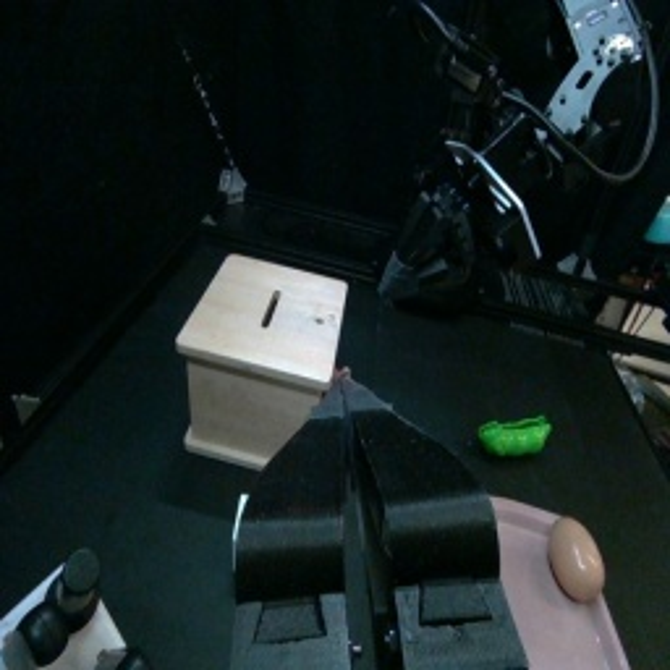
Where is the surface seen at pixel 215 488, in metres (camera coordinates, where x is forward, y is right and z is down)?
(0.418, -0.116, 0.116)

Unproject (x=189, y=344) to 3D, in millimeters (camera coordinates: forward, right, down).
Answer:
(384, -131, 4)

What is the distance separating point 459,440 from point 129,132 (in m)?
0.538

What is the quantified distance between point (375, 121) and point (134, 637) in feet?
2.486

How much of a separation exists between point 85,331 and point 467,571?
0.565 metres

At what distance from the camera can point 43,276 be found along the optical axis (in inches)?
17.62

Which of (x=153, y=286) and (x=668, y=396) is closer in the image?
(x=153, y=286)

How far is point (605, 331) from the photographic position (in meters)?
0.724

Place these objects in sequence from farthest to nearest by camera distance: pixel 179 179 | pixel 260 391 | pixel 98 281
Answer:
pixel 179 179 > pixel 98 281 > pixel 260 391

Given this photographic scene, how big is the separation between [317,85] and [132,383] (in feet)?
1.861

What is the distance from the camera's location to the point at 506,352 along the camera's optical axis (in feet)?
2.171

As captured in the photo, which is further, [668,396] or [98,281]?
[668,396]

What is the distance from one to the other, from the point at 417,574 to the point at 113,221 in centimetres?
58.8

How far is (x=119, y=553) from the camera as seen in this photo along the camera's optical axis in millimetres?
359

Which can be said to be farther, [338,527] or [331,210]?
[331,210]

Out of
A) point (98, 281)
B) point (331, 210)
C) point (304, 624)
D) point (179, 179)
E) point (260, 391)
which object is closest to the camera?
point (304, 624)

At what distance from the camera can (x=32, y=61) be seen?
1.312 feet

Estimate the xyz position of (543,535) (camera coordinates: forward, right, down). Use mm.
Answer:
(435, 231, 159)

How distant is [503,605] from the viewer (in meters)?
0.070

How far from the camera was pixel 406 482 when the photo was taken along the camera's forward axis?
8.2cm

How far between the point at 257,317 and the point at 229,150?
525 mm

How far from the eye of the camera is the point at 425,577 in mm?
73

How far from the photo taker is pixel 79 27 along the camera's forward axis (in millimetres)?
447
